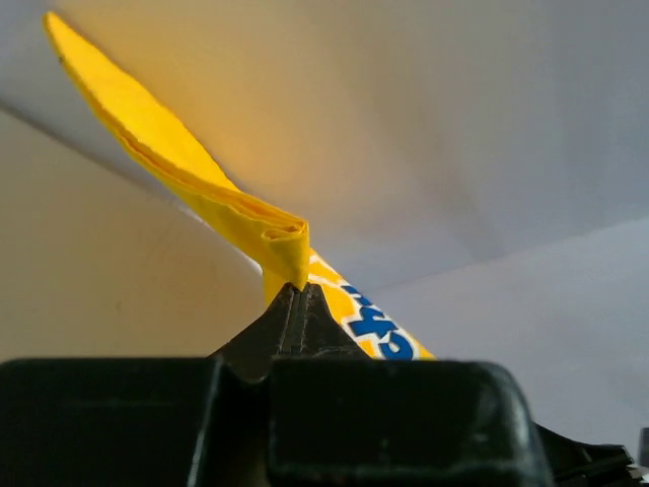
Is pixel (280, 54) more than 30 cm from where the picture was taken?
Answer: Yep
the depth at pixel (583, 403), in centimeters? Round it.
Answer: 71 cm
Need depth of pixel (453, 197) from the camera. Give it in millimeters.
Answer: 644 mm
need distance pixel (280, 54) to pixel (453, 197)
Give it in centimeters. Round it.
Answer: 38 cm
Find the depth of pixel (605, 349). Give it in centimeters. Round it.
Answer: 72 cm
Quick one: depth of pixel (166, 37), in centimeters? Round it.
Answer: 36 cm
